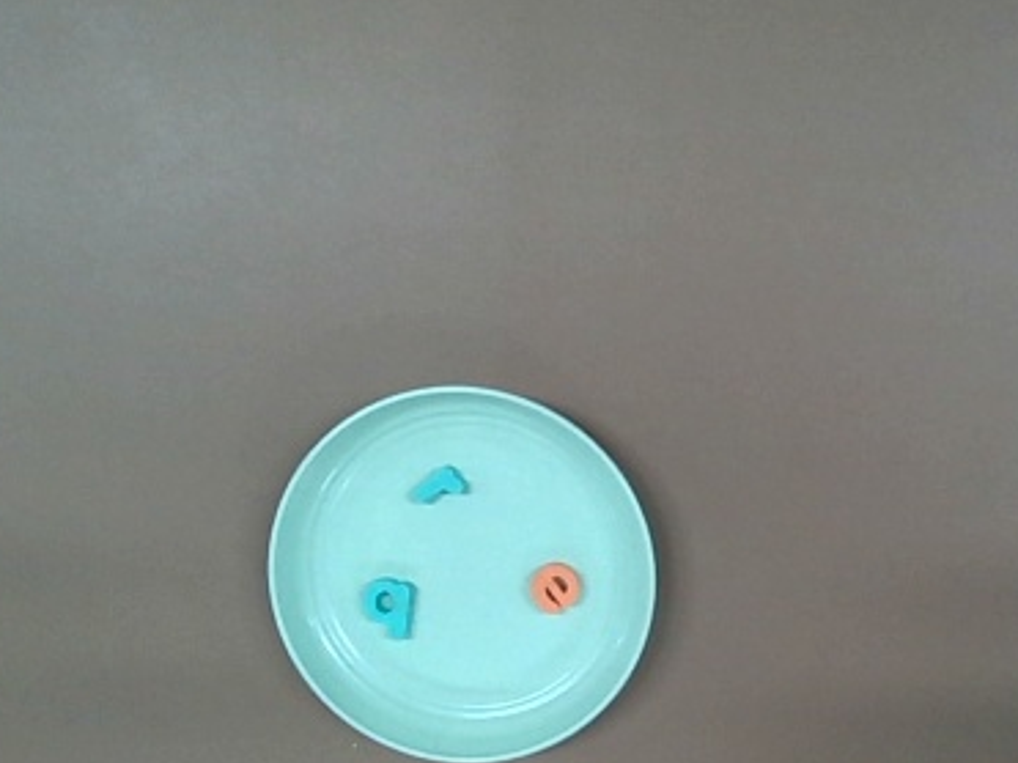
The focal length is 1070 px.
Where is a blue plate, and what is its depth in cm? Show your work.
Location: (426, 511)
Opposite edges: (270, 574), (654, 574)
Size in the image = 654 − 270 = 384 px
Real size ≈ 19.8 cm
Distance from the camera = focal length × real size / size in the image = 1070 × 19.8 / 384 = 55.2 cm
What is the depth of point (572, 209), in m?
0.535
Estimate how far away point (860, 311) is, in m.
0.543
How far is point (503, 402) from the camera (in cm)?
53.7
